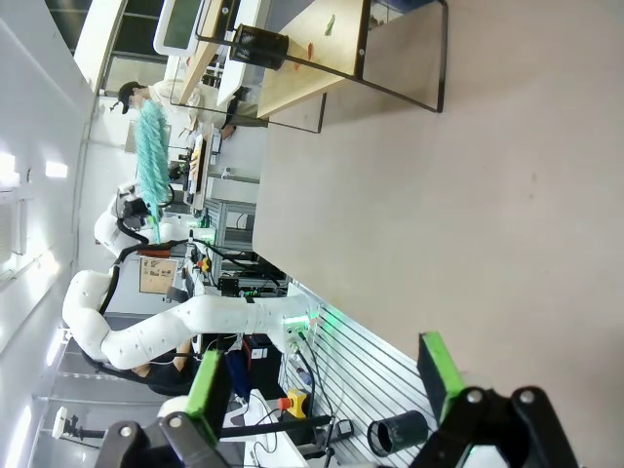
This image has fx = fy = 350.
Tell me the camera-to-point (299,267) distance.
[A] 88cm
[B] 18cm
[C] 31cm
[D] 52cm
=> A
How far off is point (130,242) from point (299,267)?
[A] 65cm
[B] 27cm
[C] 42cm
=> A
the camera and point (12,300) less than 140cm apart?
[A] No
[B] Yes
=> A
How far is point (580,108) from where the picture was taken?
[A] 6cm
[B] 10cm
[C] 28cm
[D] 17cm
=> C
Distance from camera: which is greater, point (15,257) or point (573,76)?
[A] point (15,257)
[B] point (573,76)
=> A
